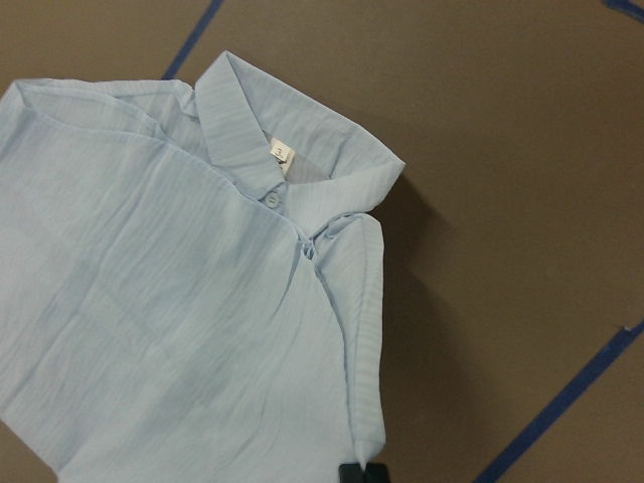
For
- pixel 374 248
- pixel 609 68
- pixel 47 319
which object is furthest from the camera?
pixel 47 319

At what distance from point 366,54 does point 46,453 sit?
0.46m

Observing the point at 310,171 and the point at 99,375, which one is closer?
the point at 310,171

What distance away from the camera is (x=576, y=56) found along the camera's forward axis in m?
0.31

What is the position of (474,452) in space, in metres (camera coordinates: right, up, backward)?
(0.103, -0.145, -0.318)

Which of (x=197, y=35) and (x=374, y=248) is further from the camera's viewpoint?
(x=197, y=35)

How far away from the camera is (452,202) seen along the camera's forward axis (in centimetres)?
32.9

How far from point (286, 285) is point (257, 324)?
40 millimetres

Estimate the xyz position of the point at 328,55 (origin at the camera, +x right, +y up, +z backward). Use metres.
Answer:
(0.004, 0.144, -0.363)

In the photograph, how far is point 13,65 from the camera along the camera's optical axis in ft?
1.53

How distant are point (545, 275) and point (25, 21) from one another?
1.742 ft

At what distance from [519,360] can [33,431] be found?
1.436ft

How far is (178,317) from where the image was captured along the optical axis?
1.277ft

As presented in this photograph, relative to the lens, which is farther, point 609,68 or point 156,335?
point 156,335

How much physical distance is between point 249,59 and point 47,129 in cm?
21.6

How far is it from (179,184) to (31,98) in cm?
19.6

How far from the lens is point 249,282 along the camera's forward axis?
373 mm

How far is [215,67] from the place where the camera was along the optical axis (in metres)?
0.39

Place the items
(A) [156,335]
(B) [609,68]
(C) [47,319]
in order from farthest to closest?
(C) [47,319]
(A) [156,335]
(B) [609,68]

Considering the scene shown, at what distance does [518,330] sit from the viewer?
0.31 meters

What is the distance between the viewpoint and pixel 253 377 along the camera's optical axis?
36.0 centimetres

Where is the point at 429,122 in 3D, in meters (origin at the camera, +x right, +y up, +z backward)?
(0.077, 0.085, -0.337)

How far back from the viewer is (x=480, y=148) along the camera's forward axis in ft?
1.06
